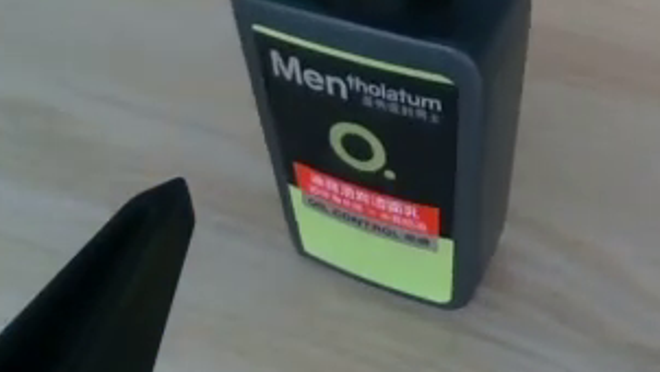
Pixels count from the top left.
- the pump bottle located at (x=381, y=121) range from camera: 7 inches
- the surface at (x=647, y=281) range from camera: 9 inches
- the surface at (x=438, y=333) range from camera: 9 inches
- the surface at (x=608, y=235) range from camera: 9 inches
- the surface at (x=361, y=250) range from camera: 8 inches
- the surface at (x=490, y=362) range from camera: 8 inches
